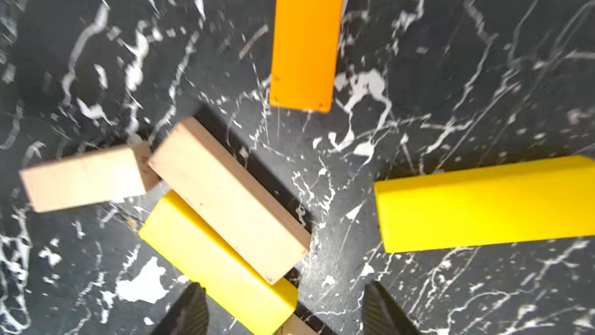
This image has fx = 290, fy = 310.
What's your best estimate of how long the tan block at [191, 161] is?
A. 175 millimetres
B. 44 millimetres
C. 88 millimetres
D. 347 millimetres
C.
